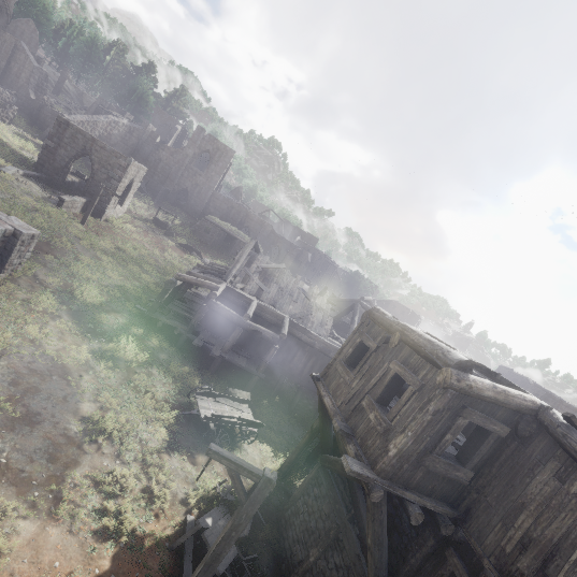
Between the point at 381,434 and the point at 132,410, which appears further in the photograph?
the point at 132,410

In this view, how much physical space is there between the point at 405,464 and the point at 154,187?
49.5m

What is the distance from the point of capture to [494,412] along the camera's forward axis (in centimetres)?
722

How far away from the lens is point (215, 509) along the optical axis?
10.7 m

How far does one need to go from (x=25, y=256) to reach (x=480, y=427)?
18151 millimetres

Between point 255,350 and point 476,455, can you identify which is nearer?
point 476,455

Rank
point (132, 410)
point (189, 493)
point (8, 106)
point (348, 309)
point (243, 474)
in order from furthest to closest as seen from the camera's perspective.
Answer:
point (8, 106) > point (348, 309) > point (132, 410) > point (189, 493) > point (243, 474)

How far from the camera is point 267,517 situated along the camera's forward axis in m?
12.2

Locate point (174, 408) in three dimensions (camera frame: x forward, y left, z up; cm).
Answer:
(1423, 483, -513)

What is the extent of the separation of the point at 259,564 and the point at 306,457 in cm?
788

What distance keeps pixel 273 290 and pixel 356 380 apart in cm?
1412

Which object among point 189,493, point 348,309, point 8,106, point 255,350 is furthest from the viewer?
point 8,106

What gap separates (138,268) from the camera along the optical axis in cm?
2523

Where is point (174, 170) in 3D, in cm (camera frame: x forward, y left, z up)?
(4806, 1575, 1614)

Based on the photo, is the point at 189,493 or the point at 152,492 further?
the point at 189,493

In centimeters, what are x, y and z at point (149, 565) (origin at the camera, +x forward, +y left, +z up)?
(849, 360, -720)

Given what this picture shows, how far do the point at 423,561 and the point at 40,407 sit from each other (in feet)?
37.4

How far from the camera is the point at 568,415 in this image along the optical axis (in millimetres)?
6779

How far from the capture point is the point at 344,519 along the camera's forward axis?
9809 mm

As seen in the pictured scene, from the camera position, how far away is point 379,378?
8.76 metres

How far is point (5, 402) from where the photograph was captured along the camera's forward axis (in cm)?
982

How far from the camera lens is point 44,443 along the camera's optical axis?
9504 millimetres

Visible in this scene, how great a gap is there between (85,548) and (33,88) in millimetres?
51988
